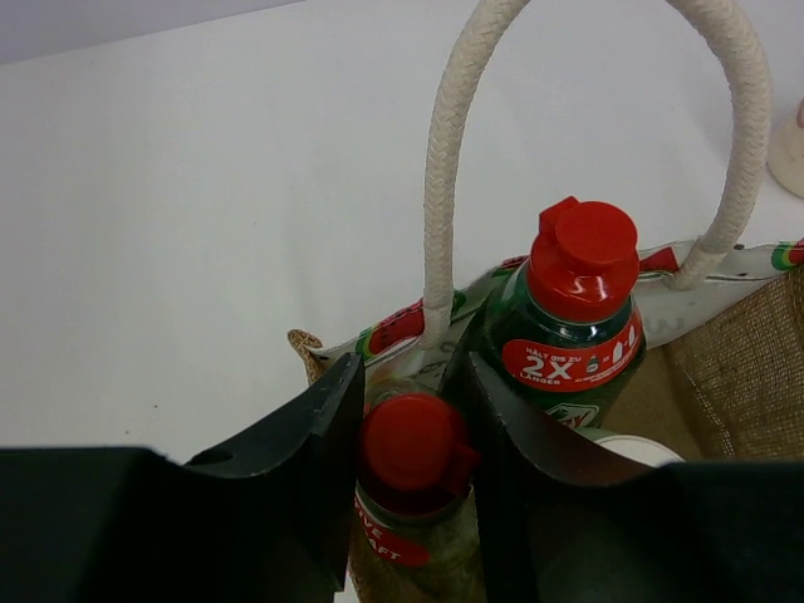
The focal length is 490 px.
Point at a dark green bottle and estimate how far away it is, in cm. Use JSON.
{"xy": [557, 329], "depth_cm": 14.7}
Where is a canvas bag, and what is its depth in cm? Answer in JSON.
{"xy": [691, 398], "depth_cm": 29.5}
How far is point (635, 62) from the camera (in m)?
0.434
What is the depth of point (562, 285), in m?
0.134
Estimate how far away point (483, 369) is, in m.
0.126
